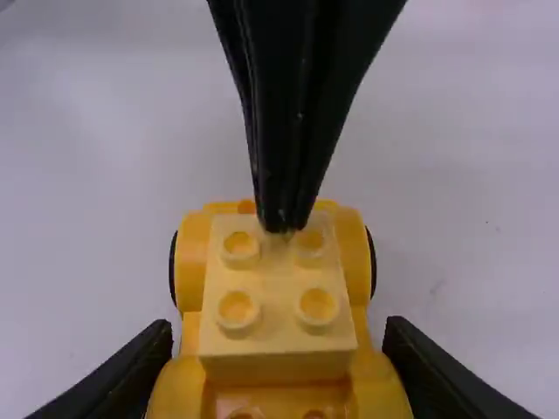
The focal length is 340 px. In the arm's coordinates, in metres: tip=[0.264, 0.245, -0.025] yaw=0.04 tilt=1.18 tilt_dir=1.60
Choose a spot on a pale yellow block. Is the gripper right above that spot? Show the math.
Pale yellow block: at (279, 298)
Where the gripper would land: (283, 339)
Offset right in the image ≈ -0.001 m
Offset up in the image ≈ 0.000 m
Image right, in the arm's axes = (cos(yaw), sin(yaw)) = (cos(0.04), sin(0.04)) = (0.999, 0.040)
Image up, in the arm's axes = (-sin(yaw), cos(yaw)) = (-0.040, 0.999)
Move = offset right × image right + offset up × image up = -0.001 × (0.999, 0.040) + 0.000 × (-0.040, 0.999) = (-0.001, 0.000) m
Target = tip + move = (0.264, 0.245) + (-0.001, 0.000) = (0.263, 0.245) m
Length of the move = √((-0.001)² + 0.000²) = 0.001 m
Lined up (within 0.02 m)? 0.001 < 0.02, so yes
